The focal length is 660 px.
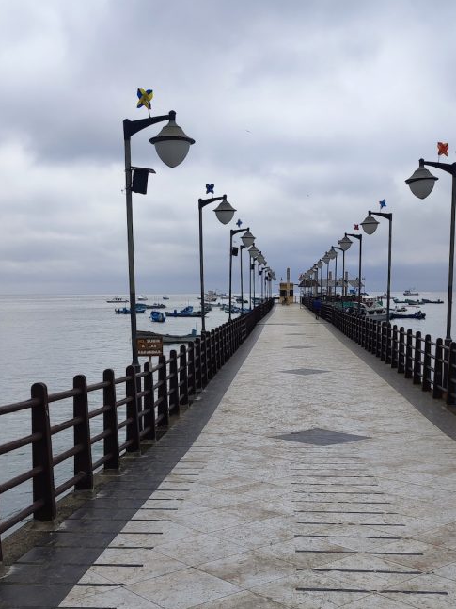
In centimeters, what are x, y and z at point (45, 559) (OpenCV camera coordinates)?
(-153, 214, 536)

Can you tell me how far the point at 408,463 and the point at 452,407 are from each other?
17.8 ft

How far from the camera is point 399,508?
6695 mm

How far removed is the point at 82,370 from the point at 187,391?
3651 cm

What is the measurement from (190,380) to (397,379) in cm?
624

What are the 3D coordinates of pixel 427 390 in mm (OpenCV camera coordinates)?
(4817, 2094, 15938)

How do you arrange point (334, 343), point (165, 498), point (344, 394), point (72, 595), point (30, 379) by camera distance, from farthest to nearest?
point (30, 379), point (334, 343), point (344, 394), point (165, 498), point (72, 595)

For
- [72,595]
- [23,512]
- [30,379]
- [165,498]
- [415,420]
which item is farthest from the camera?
[30,379]

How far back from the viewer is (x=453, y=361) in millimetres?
13781

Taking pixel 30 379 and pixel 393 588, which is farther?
pixel 30 379

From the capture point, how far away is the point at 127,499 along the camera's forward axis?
715 centimetres

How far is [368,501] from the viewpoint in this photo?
274 inches

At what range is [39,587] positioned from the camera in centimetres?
478

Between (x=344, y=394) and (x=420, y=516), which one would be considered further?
(x=344, y=394)

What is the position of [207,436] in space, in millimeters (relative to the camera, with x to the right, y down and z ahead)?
(-339, 2181, 10760)

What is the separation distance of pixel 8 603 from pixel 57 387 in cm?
3581

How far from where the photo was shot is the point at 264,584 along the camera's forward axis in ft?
15.6

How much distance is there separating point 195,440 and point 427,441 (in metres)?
3.64

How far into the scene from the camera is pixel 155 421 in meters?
10.8

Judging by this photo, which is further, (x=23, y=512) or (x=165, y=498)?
(x=165, y=498)

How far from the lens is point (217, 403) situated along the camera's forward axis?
1425 centimetres

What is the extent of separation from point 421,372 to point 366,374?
2.05 m

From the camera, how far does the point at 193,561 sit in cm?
525
